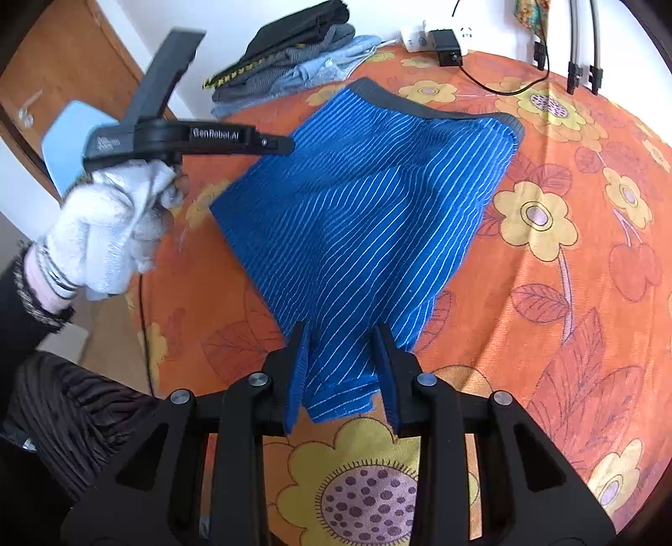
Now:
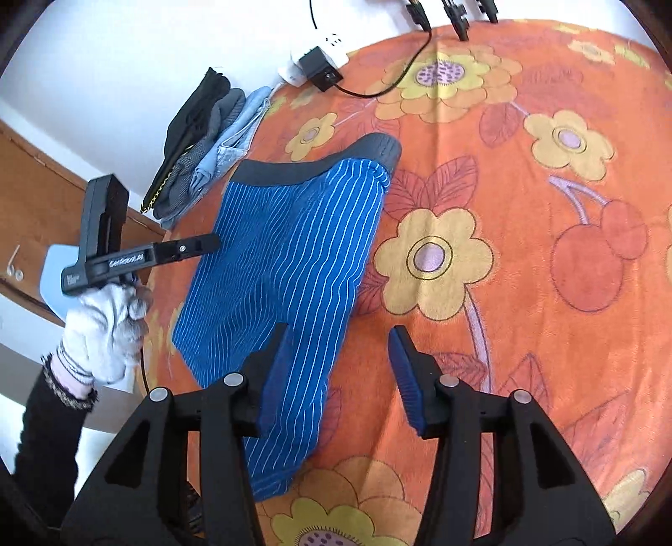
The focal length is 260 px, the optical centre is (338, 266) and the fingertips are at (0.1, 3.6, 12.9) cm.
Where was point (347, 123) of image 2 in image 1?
[468, 99]
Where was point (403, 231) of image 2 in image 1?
[518, 190]
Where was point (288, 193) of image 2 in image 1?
[410, 121]
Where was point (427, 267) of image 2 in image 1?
[536, 221]
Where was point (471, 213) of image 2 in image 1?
[566, 203]
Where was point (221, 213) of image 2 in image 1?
[323, 111]
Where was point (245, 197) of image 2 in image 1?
[355, 107]
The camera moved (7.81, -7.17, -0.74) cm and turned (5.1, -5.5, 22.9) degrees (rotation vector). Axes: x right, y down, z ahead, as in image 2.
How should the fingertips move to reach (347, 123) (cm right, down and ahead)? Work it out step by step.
Same point in image 1: (468, 99)
Lens distortion: too large to triangulate
Depth by eye ≈ 23.6 cm
Right of the camera ≈ 1.0 cm
Down from the camera ≈ -14.5 cm
Offset = (right, down, depth) - fingertips = (1.0, -14.5, 23.6) - (0.1, 3.6, 12.9) = (0.9, -18.1, 10.7) cm
If I closed now, would that point be between the fingertips? no
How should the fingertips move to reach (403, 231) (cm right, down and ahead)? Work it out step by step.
Same point in image 1: (518, 190)
Lens distortion: too large to triangulate
Depth by eye ≈ 15.4 cm
Right of the camera ≈ 4.0 cm
Down from the camera ≈ -2.1 cm
Offset = (right, down, depth) - fingertips = (4.0, -2.1, 15.4) - (0.1, 3.6, 12.9) = (3.9, -5.7, 2.5) cm
If I closed now, would that point be between the fingertips? no
